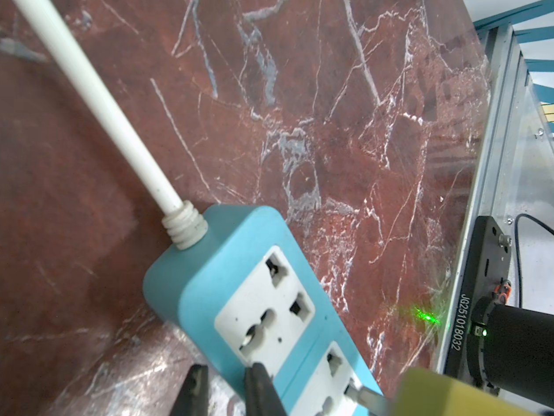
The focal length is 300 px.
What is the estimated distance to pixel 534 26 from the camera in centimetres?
38.4

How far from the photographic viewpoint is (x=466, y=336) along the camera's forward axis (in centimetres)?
27.5

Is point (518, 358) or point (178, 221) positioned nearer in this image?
point (178, 221)

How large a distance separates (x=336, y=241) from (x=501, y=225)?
10.26 inches

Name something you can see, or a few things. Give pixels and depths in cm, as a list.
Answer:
- metal prong (362, 397): 12.7 cm

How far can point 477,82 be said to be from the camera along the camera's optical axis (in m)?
0.325

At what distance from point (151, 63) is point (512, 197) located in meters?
0.408

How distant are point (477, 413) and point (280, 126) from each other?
11.9cm

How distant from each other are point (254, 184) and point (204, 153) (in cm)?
2.8

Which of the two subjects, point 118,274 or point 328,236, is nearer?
point 118,274

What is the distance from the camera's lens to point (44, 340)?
0.264 ft

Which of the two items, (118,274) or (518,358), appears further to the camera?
(518,358)

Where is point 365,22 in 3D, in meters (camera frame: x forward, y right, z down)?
(0.199, 0.053, -0.109)

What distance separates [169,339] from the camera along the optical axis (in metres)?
0.109

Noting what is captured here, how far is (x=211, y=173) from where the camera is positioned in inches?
4.82

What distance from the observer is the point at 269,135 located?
145 millimetres

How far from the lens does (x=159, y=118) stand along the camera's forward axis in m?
0.107

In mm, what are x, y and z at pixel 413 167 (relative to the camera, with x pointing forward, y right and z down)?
(239, 96, -28)
